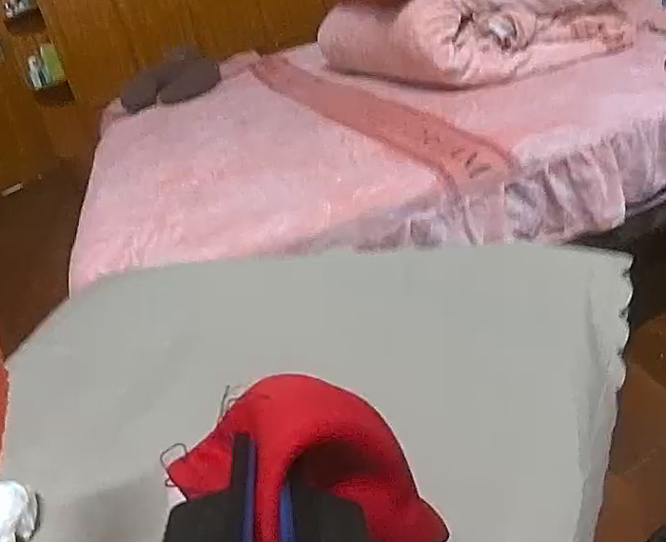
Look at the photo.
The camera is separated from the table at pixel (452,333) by 440 mm.
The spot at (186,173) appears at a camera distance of 1115 mm.
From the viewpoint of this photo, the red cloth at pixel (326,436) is 114 mm away.
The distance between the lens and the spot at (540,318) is 433 mm.
